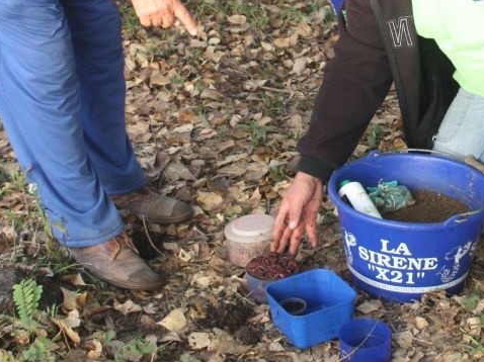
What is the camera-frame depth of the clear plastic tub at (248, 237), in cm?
356.4
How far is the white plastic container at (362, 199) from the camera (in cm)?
329.5
